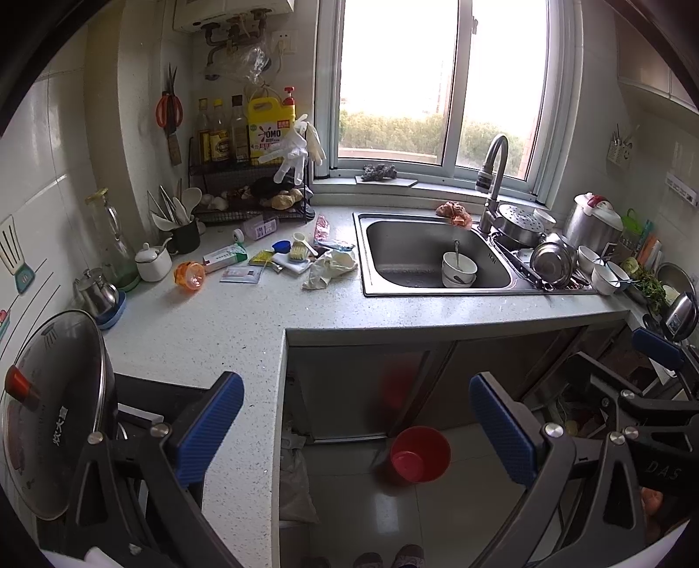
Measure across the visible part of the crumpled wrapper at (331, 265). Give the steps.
Physical span ~ 13.4 cm
Opposite edges: (302, 285), (353, 252)
Span in pixels = sqrt((353 - 302)**2 + (285 - 252)**2) = 61 px
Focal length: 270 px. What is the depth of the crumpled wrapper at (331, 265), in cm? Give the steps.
Depth = focal length * physical span / span in pixels = 270 * 13.4 / 61 = 59.3 cm
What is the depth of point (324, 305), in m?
0.522
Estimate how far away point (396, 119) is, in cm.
82.1
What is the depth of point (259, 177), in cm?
77.8
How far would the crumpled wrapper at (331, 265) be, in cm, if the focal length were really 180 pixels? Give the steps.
Depth = focal length * physical span / span in pixels = 180 * 13.4 / 61 = 39.5 cm
